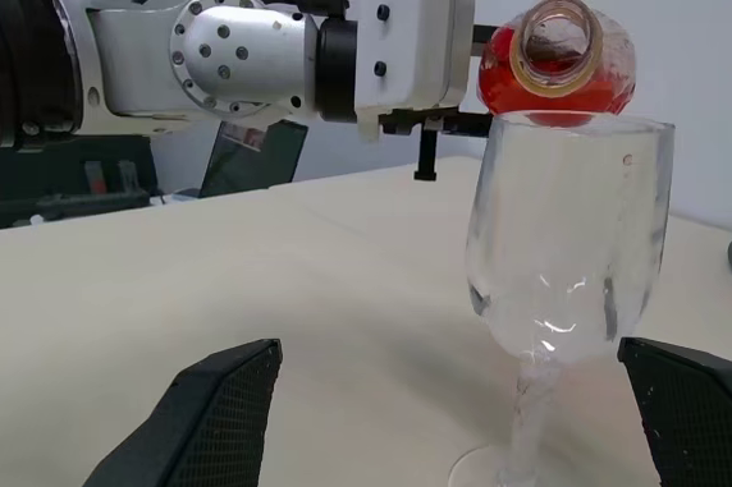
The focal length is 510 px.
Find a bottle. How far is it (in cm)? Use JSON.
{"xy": [562, 56], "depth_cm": 19.3}
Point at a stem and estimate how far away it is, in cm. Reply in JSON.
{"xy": [518, 476], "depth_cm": 23.9}
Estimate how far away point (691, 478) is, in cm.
7.9
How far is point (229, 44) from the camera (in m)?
0.226
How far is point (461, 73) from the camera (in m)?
0.196
